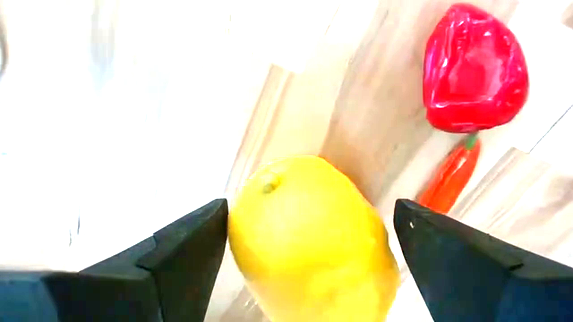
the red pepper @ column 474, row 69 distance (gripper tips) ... 7 cm
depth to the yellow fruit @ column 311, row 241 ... 9 cm
